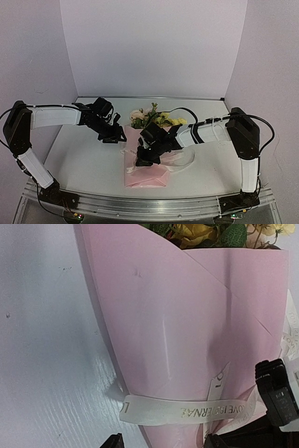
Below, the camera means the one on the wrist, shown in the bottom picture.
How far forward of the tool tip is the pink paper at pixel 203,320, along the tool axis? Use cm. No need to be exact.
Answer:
Approx. 7 cm.
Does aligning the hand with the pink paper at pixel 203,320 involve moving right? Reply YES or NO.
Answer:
YES.
